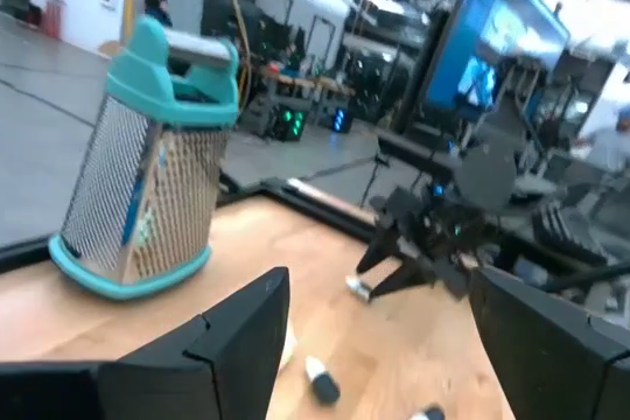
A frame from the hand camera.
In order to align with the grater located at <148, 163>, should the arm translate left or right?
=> left
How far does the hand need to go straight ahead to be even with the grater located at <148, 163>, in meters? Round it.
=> 0.22
